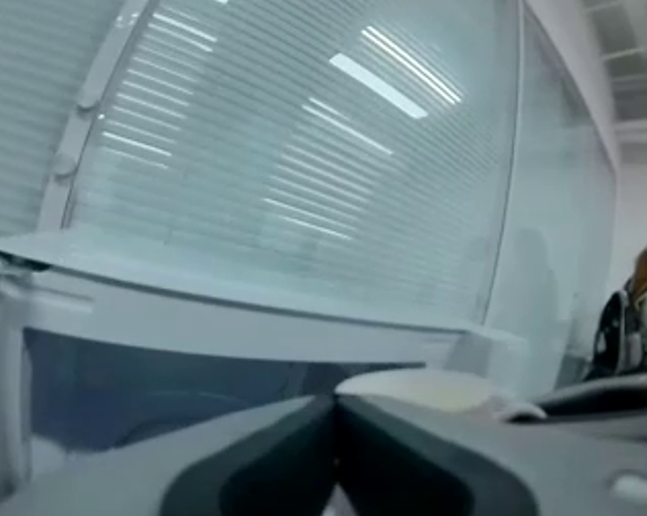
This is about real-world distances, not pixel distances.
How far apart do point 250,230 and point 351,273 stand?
0.225 metres

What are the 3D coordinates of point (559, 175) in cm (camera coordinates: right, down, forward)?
(107.3, -36.7, 118.0)

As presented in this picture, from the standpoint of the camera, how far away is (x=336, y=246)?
1.942 ft

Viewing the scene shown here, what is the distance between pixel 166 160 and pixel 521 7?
143.7cm

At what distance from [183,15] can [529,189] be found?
1.168 meters

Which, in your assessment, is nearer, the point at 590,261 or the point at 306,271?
the point at 306,271

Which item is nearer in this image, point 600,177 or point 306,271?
point 306,271

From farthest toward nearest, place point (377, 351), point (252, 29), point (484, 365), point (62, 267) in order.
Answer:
point (252, 29)
point (484, 365)
point (377, 351)
point (62, 267)

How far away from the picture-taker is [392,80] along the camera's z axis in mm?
619

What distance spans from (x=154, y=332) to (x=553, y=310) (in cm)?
168.5

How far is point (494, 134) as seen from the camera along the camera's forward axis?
2.781 feet

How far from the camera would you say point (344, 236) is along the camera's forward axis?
0.599 meters

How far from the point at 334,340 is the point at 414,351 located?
8.5cm

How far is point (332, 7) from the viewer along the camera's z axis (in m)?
0.523

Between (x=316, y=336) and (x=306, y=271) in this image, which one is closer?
(x=316, y=336)

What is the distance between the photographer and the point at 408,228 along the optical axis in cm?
68.7

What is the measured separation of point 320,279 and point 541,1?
168.2 centimetres

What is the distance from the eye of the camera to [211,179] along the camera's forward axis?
0.455 meters

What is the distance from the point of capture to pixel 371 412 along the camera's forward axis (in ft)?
0.318

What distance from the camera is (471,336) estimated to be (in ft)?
0.887

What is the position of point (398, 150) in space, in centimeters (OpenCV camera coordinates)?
(16.5, -23.6, 64.7)

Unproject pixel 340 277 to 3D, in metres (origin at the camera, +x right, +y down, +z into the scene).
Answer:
(0.034, 0.039, 0.605)

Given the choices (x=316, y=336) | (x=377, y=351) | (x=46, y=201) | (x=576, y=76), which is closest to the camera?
(x=316, y=336)
